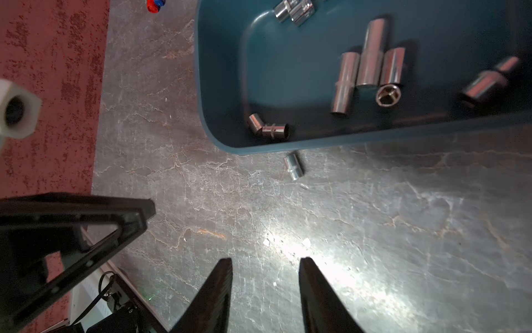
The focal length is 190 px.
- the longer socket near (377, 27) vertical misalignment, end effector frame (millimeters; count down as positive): -112
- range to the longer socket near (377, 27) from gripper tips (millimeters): 184
